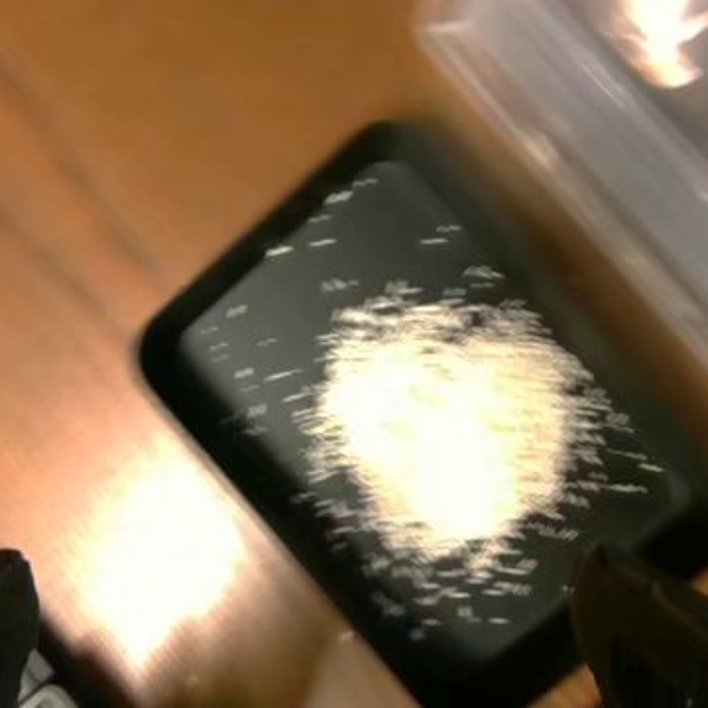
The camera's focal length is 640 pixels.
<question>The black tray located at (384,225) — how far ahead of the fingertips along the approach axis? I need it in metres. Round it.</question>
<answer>0.27</answer>
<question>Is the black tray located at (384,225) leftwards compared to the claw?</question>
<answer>no</answer>
